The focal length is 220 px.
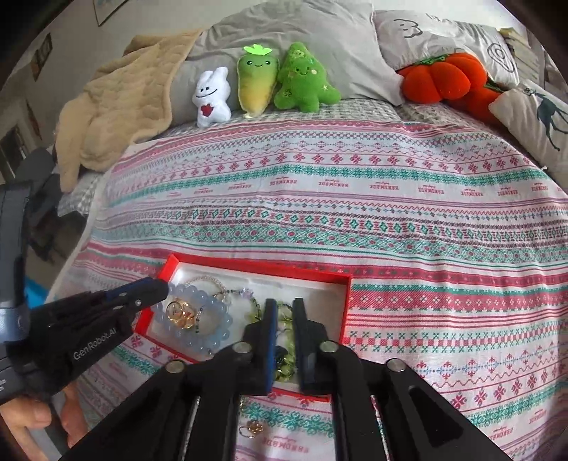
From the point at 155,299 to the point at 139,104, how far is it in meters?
0.847

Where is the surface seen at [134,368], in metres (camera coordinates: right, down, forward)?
(-0.172, 0.137, 0.179)

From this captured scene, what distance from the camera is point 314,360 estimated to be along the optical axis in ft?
0.240

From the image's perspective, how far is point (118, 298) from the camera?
4.47 inches

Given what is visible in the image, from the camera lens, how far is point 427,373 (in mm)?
135

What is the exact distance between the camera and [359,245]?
221 millimetres

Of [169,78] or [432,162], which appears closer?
[432,162]

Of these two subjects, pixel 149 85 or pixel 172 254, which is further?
pixel 149 85

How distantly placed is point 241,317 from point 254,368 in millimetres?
108

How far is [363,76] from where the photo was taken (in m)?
0.446

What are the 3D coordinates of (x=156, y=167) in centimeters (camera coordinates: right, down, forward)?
(-29.4, -18.9, 41.5)

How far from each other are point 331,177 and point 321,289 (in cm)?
18.7

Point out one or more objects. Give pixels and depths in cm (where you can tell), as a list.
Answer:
- yellow-green plush [256, 80]: 43.0 cm
- orange pumpkin cushion [442, 80]
- green plush [303, 85]: 41.7 cm
- white plush [212, 97]: 47.0 cm
- beige blanket [116, 110]
- pale blue bead bracelet [217, 307]

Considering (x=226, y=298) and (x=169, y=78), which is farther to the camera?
(x=169, y=78)

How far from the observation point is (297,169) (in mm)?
305

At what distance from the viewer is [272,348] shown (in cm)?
8.0

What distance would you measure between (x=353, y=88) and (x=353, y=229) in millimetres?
506

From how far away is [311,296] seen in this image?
0.554 ft
